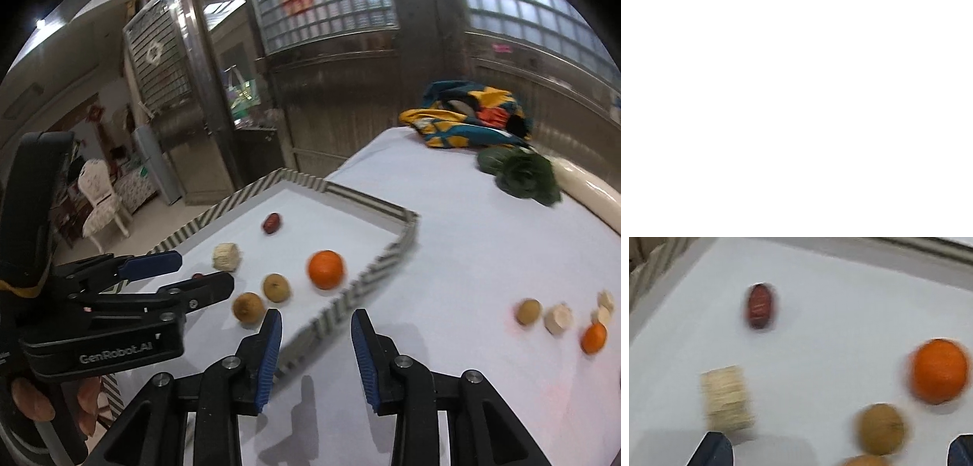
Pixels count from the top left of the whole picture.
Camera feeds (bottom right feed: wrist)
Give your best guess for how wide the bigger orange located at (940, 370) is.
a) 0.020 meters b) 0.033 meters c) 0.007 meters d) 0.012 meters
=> b) 0.033 meters
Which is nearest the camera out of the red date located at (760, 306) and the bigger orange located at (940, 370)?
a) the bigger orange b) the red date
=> a) the bigger orange
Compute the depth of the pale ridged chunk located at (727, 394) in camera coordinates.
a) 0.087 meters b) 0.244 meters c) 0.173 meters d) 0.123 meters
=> c) 0.173 meters
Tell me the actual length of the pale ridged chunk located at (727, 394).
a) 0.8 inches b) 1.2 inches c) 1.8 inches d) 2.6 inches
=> b) 1.2 inches
